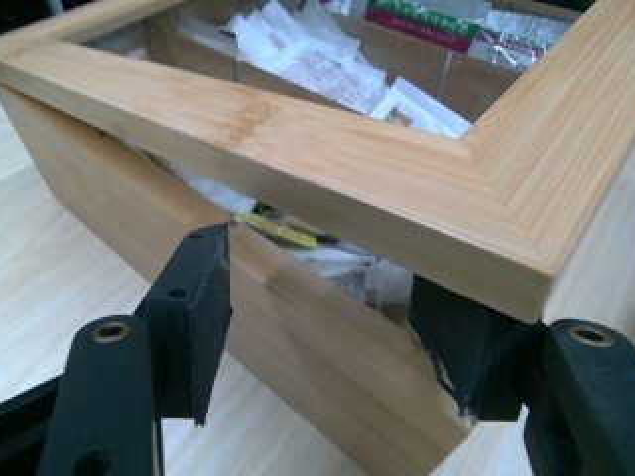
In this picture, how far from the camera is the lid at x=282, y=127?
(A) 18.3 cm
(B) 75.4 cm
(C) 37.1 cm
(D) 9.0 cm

D

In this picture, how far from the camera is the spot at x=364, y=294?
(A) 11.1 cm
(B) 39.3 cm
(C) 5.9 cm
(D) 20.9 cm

A

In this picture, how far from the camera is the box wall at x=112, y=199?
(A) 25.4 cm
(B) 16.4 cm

B

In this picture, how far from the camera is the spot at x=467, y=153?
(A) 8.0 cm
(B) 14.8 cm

A

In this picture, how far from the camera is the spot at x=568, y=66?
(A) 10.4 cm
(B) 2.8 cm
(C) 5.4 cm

A

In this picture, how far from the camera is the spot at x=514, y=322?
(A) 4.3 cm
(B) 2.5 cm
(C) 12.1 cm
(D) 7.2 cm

D

